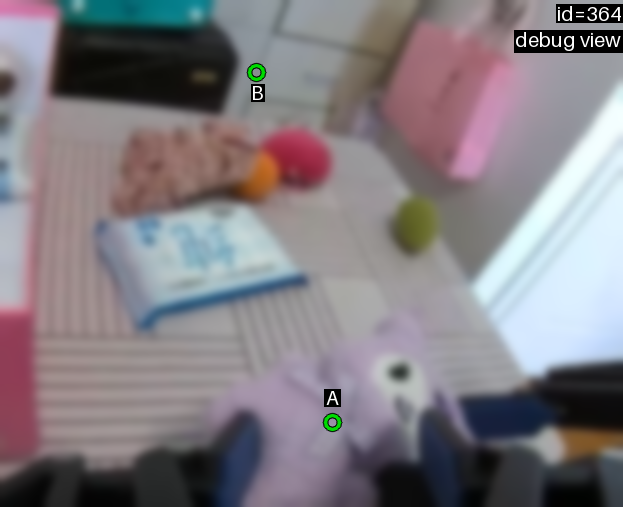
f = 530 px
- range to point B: 1293 mm
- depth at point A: 157 mm
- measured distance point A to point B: 1252 mm
